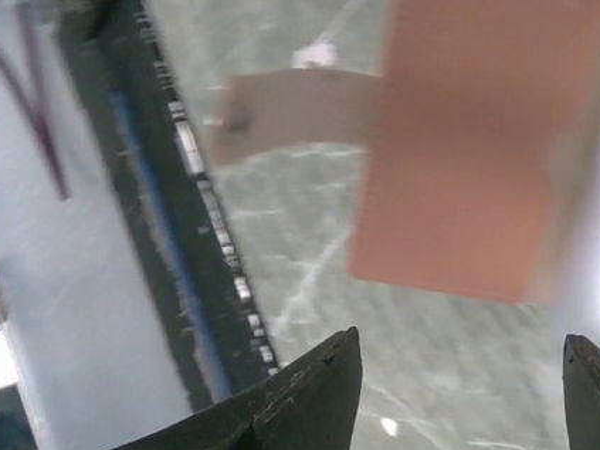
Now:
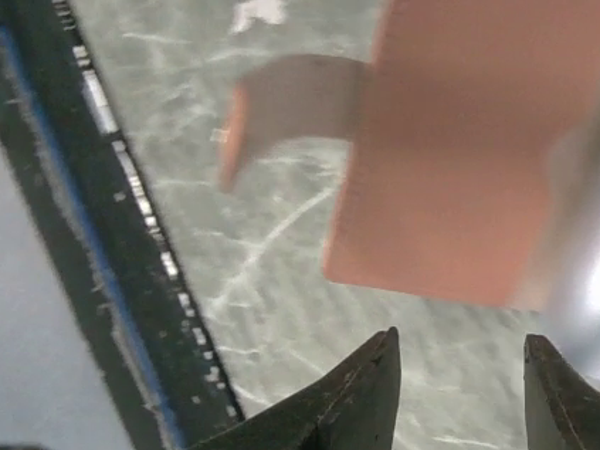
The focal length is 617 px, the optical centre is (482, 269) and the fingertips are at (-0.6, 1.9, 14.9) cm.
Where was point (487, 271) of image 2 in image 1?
[500, 268]
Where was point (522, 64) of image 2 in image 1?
[514, 71]
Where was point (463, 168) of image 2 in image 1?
[468, 168]
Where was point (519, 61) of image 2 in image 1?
[511, 68]
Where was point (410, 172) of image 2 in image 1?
[421, 172]
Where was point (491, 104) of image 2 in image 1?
[489, 108]
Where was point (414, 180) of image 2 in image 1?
[425, 180]
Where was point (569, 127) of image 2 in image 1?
[564, 127]
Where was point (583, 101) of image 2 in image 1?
[575, 102]
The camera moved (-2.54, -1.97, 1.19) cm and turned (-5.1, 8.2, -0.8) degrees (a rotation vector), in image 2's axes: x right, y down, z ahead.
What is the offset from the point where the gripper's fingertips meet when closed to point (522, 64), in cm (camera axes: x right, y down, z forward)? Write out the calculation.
Same point in image 1: (514, 71)
Lens distortion: small
Corrected for the turn = (514, 71) rotated by (5.1, -8.2, 0.8) degrees = (428, 8)
Parallax in x = 428 - 522 = -94 px
Pixels from centre = 428 - 482 = -54 px
Depth = (focal length · move right - pixels from centre · move ahead) / parallax = (617 · (-2.54) - (-54) · 1.19) / (-94) = (-1567.18 - (-64.26)) / (-94) = -1502.92 / (-94) = 16.0 cm
Right of the camera = (x - centre x) · depth / focal length = (522 - 482) · 16.0 / 617 = 1.0 cm
Down from the camera = (y - centre y) · depth / focal length = (64 - 269) · 16.0 / 617 = -5.3 cm
From the fingertips = (right, down, depth) - fingertips = (1.0, -5.3, 16.0) - (-0.6, 1.9, 14.9) = (1.6, -7.2, 1.1) cm
If I closed now, would that point be between the fingertips? no
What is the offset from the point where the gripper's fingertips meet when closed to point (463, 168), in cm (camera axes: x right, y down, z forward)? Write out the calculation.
Same point in image 1: (468, 168)
Lens distortion: small
Corrected for the turn = (468, 168) rotated by (5.1, -8.2, 0.8) degrees = (379, 108)
Parallax in x = 379 - 463 = -84 px
Pixels from centre = 379 - 482 = -103 px
Depth = (focal length · move right - pixels from centre · move ahead) / parallax = (617 · (-2.54) - (-103) · 1.19) / (-84) = (-1567.18 - (-122.57)) / (-84) = -1444.61 / (-84) = 17.2 cm
Right of the camera = (x - centre x) · depth / focal length = (463 - 482) · 17.2 / 617 = -0.5 cm
Down from the camera = (y - centre y) · depth / focal length = (168 - 269) · 17.2 / 617 = -2.8 cm
From the fingertips = (right, down, depth) - fingertips = (-0.5, -2.8, 17.2) - (-0.6, 1.9, 14.9) = (0.1, -4.7, 2.3) cm
If I closed now, would that point be between the fingertips? no
